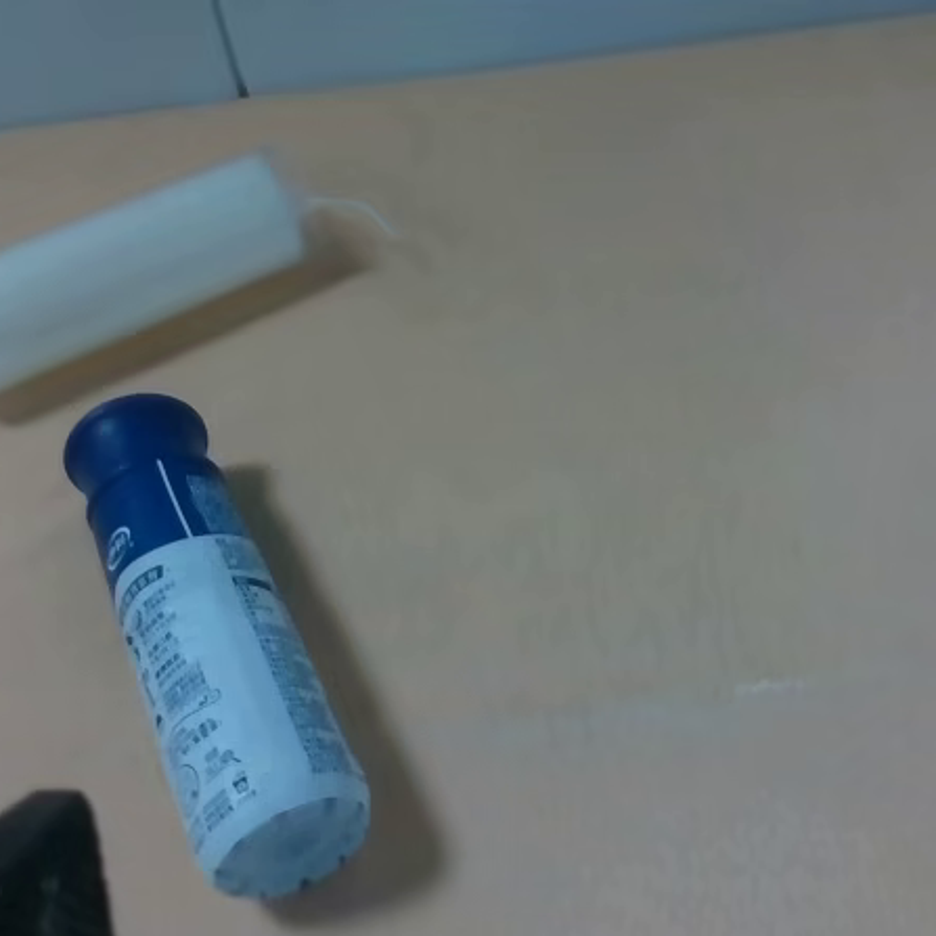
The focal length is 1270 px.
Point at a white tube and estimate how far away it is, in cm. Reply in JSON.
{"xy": [51, 298], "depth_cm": 48.5}
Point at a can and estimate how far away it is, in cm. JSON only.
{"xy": [266, 780], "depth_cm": 34.5}
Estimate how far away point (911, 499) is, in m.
0.456
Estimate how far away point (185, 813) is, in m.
0.357
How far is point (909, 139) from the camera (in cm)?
59.6
